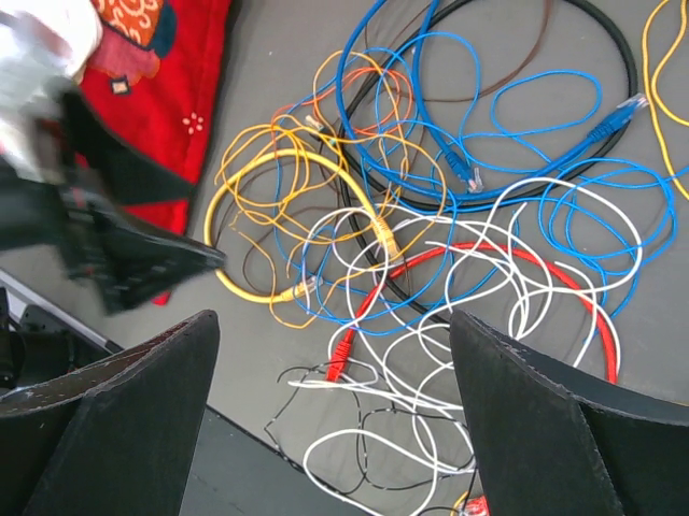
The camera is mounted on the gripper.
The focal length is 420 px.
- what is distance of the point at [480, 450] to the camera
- about 11.7 centimeters
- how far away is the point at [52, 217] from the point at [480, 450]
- about 25.1 centimeters
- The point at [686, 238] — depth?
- about 29.5 centimeters
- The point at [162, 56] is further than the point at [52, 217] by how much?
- about 20.2 centimeters
